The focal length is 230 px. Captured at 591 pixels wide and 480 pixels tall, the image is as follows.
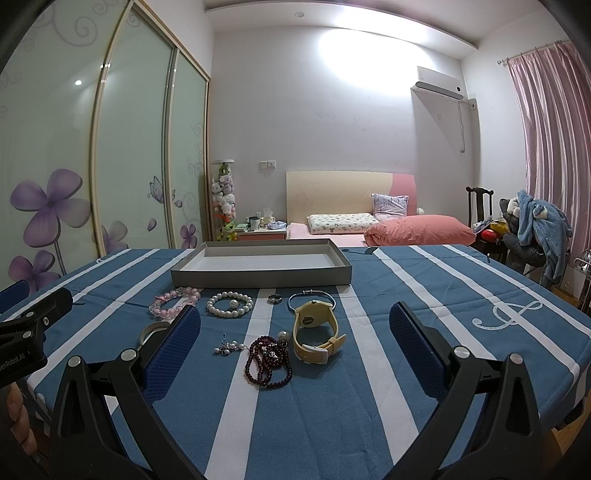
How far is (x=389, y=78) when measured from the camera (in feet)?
6.837

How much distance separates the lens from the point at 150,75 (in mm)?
1056

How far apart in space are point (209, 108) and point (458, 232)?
268.4 cm

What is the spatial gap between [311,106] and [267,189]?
3.448ft

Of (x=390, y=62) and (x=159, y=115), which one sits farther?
(x=390, y=62)

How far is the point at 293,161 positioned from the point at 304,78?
1.023m

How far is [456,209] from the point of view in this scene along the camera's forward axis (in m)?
2.433

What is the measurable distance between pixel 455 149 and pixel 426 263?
2.828 m

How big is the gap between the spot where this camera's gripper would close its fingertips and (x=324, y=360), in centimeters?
11.1

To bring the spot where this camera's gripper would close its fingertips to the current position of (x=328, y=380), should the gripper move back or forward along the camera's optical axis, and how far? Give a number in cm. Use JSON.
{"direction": "forward", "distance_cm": 5.3}

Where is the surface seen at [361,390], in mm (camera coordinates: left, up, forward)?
(-59, -135, 165)

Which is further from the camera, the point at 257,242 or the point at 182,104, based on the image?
the point at 182,104

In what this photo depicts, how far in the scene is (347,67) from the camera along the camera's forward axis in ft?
6.774

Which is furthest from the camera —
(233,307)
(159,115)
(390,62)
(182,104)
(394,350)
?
(390,62)

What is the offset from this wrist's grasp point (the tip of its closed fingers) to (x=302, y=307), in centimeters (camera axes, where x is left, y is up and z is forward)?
(-0.7, -4.1, 12.8)

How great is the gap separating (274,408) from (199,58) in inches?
107.69

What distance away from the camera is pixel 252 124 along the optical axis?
7.319 feet

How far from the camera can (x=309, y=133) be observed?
7.424ft

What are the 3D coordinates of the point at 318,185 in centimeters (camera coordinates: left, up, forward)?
(-23.8, 56.9, 232.8)

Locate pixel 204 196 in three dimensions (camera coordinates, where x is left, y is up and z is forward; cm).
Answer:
(98.1, 46.5, 229.3)

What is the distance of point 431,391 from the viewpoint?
57 mm

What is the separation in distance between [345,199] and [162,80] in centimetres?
209.1

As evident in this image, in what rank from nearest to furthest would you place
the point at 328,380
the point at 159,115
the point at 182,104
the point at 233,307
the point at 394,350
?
the point at 328,380 < the point at 394,350 < the point at 233,307 < the point at 159,115 < the point at 182,104

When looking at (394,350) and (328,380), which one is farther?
(394,350)

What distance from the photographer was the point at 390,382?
0.168 m

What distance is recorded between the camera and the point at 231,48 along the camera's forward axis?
1.983 metres

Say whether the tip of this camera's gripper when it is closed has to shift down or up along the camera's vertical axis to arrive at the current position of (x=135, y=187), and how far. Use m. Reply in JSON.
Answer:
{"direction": "up", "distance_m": 0.367}
